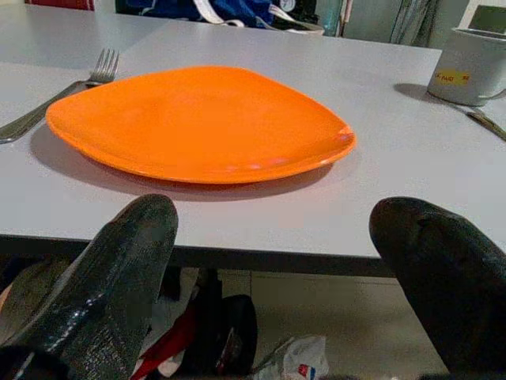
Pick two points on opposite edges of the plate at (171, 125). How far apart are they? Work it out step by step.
Real size ≈ 22.5 cm
Edge pixels: (48, 125), (349, 125)
Apparent size = 349 - 48 = 301 px
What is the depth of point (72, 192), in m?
0.187
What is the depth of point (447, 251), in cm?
7.1
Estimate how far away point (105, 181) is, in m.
0.199
